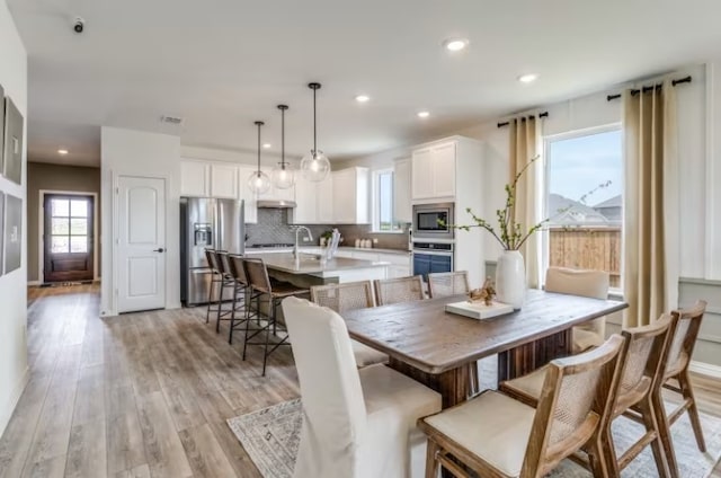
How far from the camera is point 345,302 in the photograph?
2504 millimetres

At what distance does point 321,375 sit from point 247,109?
3.70 meters

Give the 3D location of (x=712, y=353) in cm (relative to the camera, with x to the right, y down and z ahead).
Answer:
(299, 97, 318)

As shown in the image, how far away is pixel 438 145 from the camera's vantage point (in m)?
4.85

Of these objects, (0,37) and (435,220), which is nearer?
(0,37)

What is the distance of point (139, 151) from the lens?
5.40 meters

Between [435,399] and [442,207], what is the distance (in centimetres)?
334

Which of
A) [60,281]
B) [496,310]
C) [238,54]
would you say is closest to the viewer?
[496,310]

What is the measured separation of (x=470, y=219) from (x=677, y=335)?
303 centimetres

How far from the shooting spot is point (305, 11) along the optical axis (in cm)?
240

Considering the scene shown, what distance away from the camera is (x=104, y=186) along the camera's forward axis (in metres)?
5.18

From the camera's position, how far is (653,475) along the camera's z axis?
1922mm

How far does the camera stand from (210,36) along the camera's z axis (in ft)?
8.88

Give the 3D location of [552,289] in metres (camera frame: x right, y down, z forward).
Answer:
(1.61, 0.42, 3.15)

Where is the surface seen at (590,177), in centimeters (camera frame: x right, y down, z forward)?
(248, -66, 403)

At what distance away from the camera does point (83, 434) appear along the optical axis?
90.4 inches

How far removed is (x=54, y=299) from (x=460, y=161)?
23.5ft

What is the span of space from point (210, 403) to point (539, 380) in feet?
7.20

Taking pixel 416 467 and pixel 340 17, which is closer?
pixel 416 467

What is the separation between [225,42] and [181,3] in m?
0.49

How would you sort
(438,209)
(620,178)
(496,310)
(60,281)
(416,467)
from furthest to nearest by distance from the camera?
(60,281) > (438,209) > (620,178) > (496,310) > (416,467)

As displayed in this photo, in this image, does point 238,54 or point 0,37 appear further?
point 238,54

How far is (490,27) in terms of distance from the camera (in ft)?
8.51
